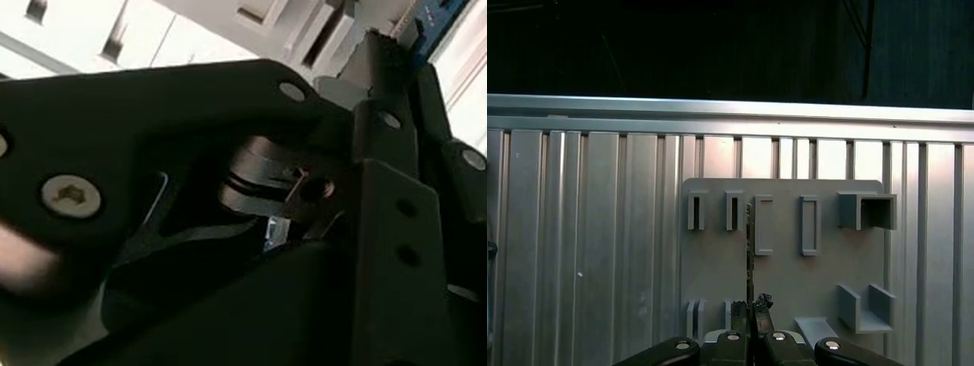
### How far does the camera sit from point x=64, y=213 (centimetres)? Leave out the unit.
7.7

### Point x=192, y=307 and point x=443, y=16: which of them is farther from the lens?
point x=443, y=16

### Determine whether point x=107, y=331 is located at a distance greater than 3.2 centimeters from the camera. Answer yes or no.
yes

